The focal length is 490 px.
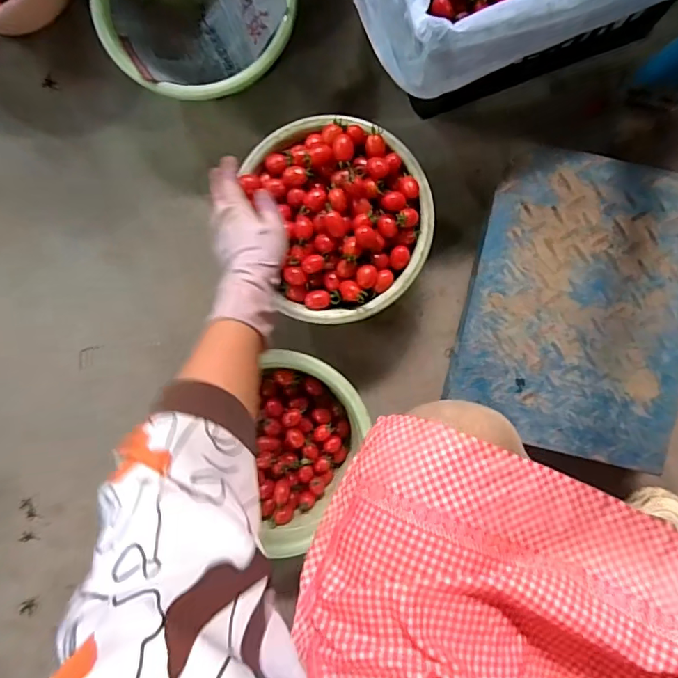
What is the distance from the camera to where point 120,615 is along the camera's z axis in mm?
238

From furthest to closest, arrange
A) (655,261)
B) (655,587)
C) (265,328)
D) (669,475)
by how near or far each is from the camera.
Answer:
(669,475) > (655,261) > (265,328) > (655,587)

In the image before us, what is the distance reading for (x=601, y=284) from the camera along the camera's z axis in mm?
623

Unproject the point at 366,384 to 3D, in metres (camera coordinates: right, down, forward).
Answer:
(0.044, 0.066, 0.742)

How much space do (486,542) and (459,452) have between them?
0.226 ft

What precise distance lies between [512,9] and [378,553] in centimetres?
53.6

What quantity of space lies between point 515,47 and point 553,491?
1.622ft

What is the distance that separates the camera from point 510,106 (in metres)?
0.689

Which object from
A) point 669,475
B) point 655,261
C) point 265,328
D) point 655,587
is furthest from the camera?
point 669,475

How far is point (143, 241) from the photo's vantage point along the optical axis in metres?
0.752

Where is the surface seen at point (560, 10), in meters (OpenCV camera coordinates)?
(0.242, -0.360, 0.498)

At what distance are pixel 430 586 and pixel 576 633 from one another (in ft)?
0.345

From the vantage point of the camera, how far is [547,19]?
509 mm

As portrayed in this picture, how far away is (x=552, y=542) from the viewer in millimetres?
383

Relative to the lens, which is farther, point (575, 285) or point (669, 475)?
point (669, 475)

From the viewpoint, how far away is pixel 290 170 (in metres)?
0.619

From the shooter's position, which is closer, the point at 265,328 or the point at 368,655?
the point at 368,655

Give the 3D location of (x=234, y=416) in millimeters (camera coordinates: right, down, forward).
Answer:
(-79, 59, 396)

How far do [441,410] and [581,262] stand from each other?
34.4cm

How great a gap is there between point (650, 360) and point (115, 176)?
79.8 cm

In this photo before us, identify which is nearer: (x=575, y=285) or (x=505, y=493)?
(x=505, y=493)

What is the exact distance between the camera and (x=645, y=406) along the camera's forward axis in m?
0.626

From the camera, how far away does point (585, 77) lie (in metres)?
0.660
